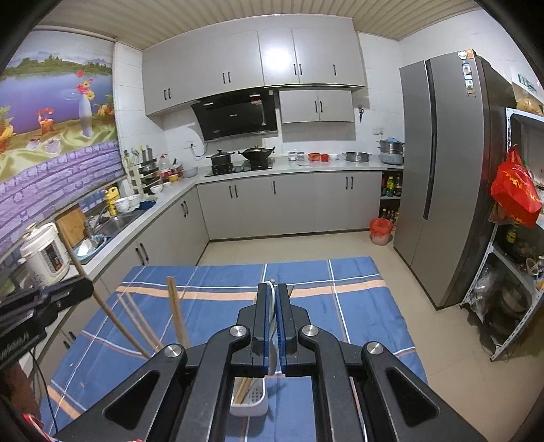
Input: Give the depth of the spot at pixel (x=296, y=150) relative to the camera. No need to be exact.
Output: Roughly 236 cm.
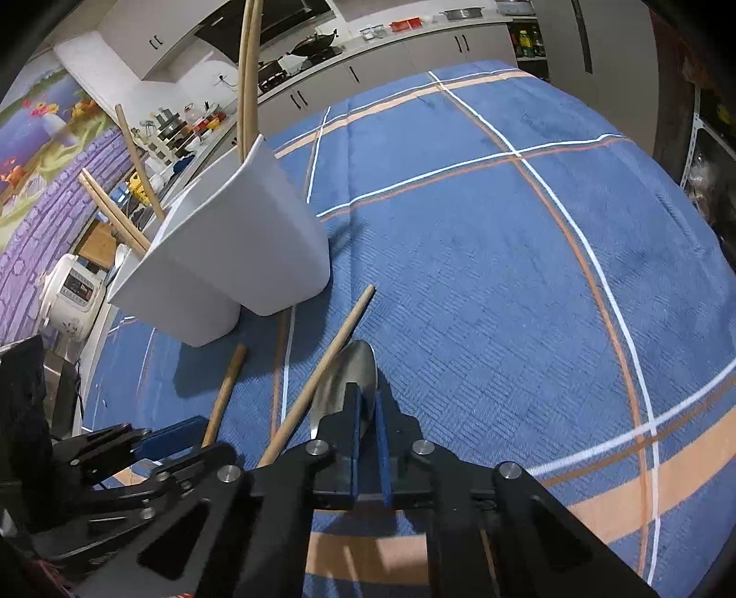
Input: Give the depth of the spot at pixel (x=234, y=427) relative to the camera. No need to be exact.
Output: Roughly 16 cm.
